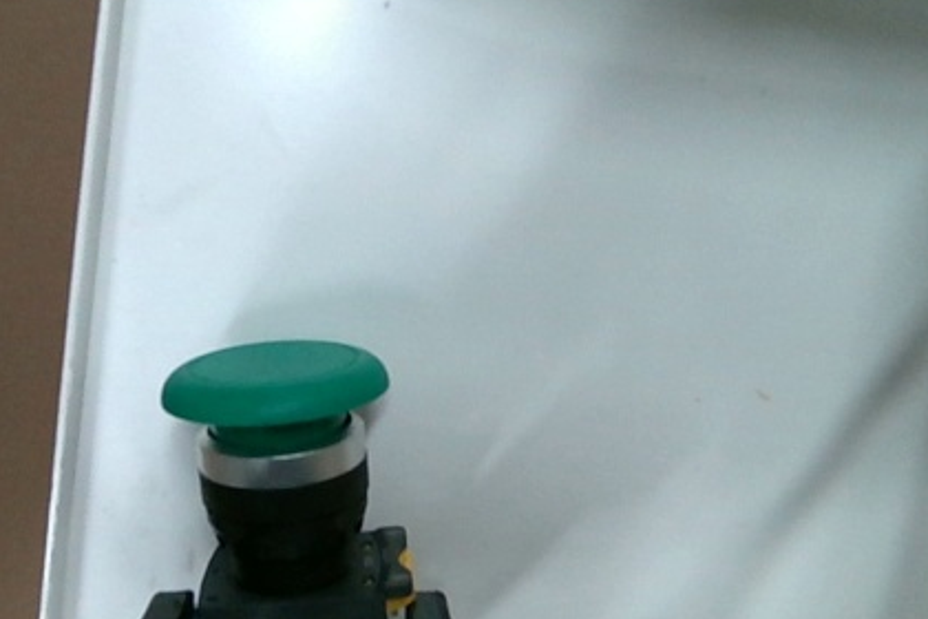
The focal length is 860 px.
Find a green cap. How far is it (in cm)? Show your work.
Pixel: (283, 396)
Edge pixels: (162, 397), (376, 397)
Span in pixels = 376 - 162 = 214 px
Real span ≈ 3.7 cm
Depth = focal length × real span / span in pixels = 860 × 3.7 / 214 = 14.9 cm
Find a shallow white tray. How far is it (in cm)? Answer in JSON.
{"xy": [626, 109], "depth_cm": 19.3}
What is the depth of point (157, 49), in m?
0.189
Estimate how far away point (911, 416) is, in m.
0.199
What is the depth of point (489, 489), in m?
0.205
